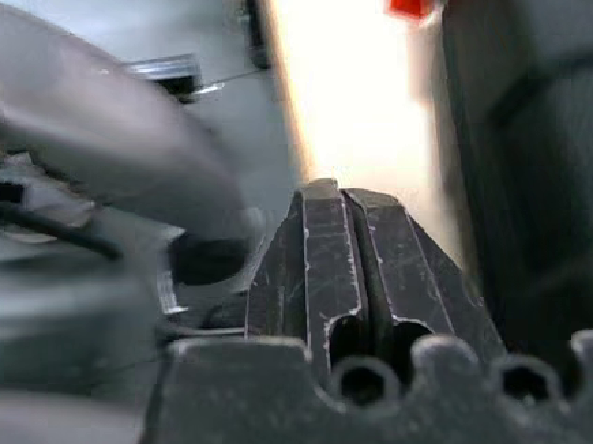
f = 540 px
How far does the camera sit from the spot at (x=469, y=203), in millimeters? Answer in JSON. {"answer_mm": 132}
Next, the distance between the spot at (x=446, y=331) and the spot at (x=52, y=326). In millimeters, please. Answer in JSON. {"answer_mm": 1017}
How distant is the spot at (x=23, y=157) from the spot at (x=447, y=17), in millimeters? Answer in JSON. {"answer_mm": 284}
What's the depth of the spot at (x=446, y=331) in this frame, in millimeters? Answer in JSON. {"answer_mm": 62}
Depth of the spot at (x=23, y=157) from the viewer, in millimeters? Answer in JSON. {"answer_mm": 332}
